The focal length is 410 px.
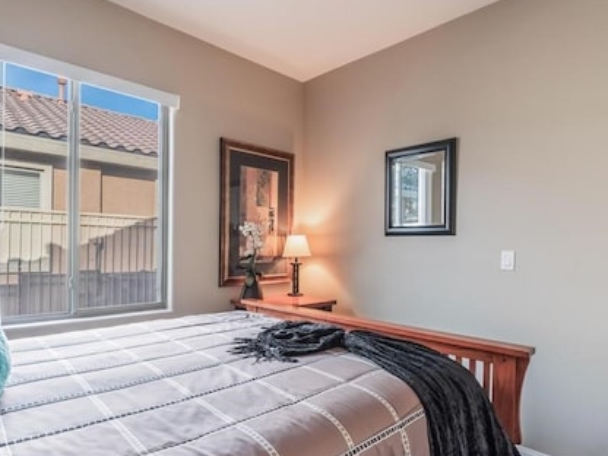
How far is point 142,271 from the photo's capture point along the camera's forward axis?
3.01 m

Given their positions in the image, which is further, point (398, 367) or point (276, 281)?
point (276, 281)

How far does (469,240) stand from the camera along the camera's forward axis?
2745 millimetres

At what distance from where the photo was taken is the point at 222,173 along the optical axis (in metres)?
3.34

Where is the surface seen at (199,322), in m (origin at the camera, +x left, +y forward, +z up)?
(0.56, 2.18, -0.51)

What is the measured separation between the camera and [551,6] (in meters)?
2.50

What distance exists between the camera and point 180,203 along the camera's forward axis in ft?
10.2

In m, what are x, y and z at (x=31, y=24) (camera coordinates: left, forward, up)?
(1.58, 2.47, 1.17)

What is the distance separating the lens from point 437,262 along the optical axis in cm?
291

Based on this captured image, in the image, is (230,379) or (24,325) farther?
(24,325)

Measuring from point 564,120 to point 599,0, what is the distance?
0.63 metres

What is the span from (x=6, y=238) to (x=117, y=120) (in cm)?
106

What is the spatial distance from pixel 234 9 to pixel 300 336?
7.44 feet

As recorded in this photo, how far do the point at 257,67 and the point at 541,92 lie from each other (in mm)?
2215

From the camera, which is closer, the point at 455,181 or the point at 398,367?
the point at 398,367

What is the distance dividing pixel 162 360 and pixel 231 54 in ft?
9.01

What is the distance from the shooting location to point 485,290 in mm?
2646

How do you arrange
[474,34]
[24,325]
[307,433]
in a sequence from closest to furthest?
[307,433] < [24,325] < [474,34]

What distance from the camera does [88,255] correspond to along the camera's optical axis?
2.75m

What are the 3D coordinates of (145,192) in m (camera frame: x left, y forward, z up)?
(1.16, 3.04, 0.25)

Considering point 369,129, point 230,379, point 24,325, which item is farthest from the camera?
point 369,129

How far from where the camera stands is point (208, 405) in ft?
3.56

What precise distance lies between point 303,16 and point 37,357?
259cm
